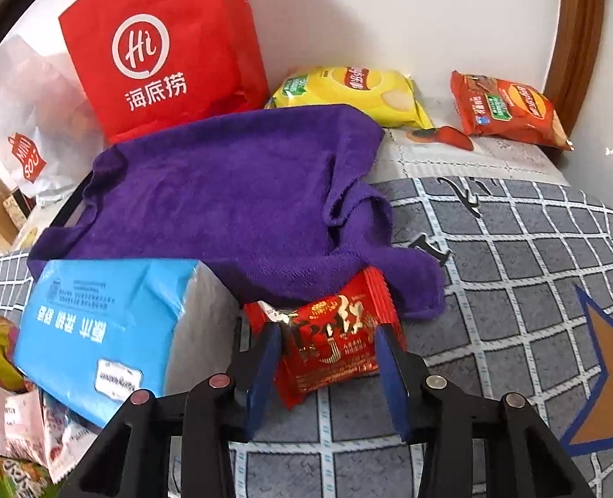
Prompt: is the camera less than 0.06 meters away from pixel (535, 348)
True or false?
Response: False.

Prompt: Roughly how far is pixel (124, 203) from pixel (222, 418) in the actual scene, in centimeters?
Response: 28.0 centimeters.

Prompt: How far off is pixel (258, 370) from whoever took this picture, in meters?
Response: 0.080 meters.

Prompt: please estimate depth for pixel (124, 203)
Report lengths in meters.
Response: 0.254 meters.

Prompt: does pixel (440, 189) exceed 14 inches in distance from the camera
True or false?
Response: False.

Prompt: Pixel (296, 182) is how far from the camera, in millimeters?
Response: 220 millimeters.

